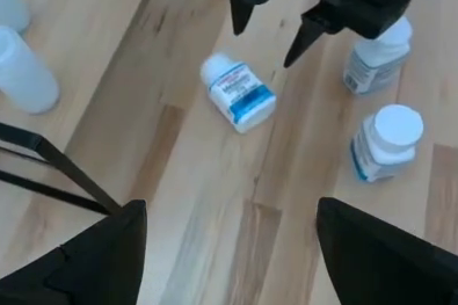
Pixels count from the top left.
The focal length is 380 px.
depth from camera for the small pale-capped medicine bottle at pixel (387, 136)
I'd say 12.3 inches.
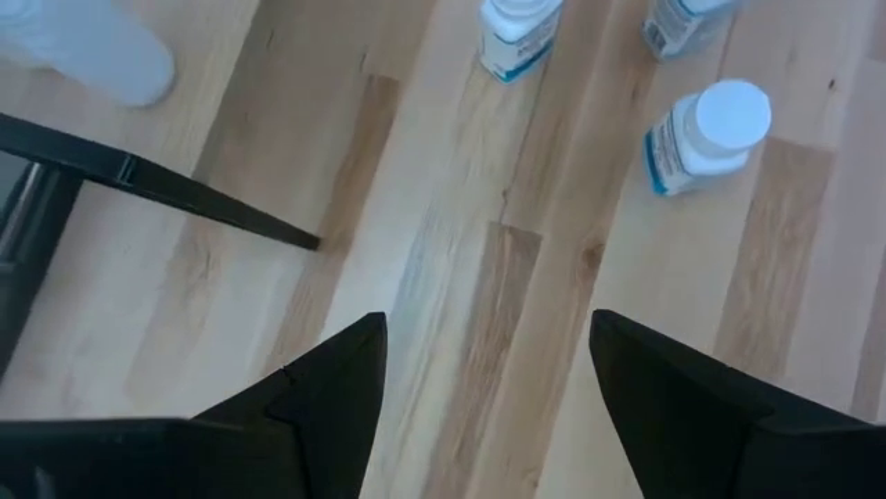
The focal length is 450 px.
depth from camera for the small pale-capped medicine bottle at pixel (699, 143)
I'd say 9.7 inches.
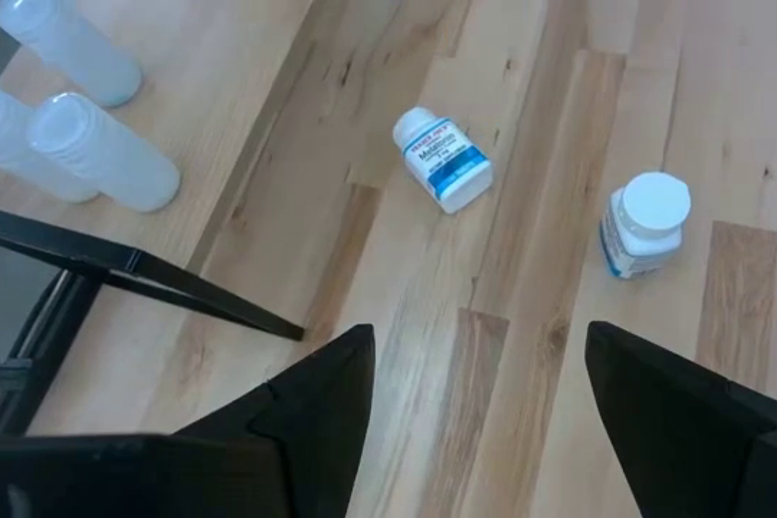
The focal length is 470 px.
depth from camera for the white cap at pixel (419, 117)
I'd say 15.0 inches.
